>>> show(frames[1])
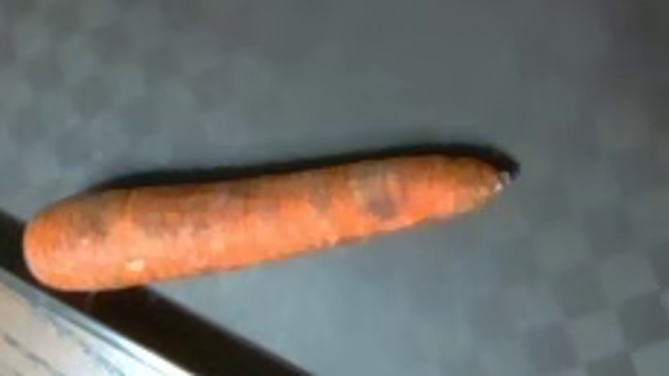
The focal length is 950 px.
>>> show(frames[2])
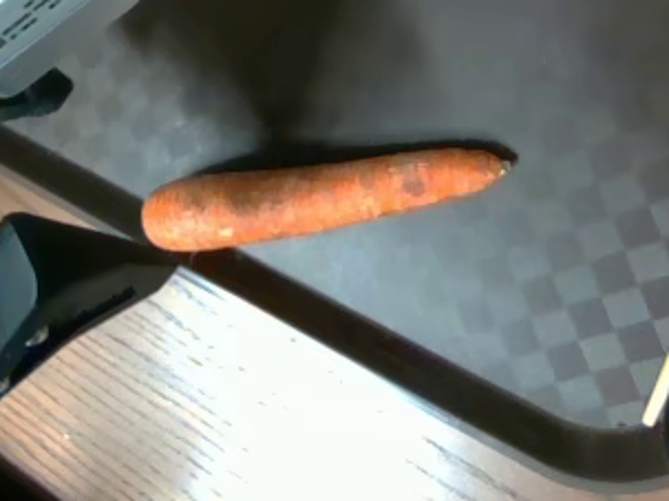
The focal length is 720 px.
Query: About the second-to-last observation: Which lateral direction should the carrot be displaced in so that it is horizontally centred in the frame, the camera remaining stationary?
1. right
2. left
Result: 1
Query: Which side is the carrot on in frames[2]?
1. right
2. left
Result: 2
